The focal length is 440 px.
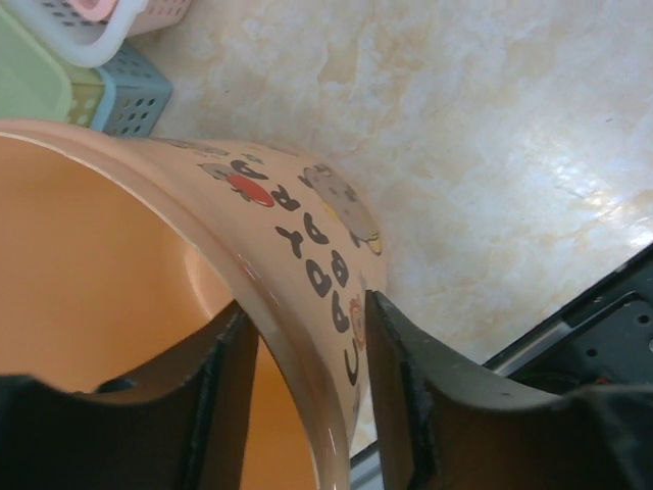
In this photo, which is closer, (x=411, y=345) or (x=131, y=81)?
(x=411, y=345)

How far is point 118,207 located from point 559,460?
22.9 centimetres

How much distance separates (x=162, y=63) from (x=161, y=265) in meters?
0.218

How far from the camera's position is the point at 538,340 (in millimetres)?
336

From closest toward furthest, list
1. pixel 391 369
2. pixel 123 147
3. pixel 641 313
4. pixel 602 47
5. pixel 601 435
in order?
1. pixel 601 435
2. pixel 391 369
3. pixel 123 147
4. pixel 602 47
5. pixel 641 313

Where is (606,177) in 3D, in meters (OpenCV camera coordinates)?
(0.183, -0.044, 0.293)

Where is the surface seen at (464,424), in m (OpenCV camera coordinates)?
(0.015, 0.020, 0.049)

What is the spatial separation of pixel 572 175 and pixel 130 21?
0.303 metres

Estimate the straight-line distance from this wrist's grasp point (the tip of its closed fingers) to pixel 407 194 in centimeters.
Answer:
21.2

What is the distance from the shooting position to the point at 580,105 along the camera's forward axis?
286 mm

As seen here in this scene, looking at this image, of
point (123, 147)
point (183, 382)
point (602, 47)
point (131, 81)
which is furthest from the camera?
point (131, 81)

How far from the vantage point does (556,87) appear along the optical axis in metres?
0.288

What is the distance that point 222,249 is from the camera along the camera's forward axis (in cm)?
11.6

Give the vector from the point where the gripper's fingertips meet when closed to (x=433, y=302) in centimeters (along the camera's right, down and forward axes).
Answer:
(9.1, 2.7, 21.0)

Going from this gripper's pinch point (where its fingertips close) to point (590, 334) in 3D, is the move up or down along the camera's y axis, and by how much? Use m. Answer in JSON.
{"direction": "down", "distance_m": 0.044}

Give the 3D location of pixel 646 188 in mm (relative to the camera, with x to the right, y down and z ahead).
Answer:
(205, -36, 287)

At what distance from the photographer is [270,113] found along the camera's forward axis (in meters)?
0.361

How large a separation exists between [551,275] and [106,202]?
0.295m

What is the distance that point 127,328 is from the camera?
246 millimetres

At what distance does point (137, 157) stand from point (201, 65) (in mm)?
289

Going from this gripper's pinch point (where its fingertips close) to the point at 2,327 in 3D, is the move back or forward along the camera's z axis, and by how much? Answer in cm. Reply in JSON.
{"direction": "forward", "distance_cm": 5.4}

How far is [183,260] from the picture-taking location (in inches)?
10.59

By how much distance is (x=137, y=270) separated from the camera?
24.8 centimetres

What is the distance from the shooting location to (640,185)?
11.31 inches

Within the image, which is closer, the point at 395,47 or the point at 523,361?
the point at 395,47

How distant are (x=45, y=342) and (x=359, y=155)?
9.56 inches

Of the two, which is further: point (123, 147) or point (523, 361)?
point (523, 361)
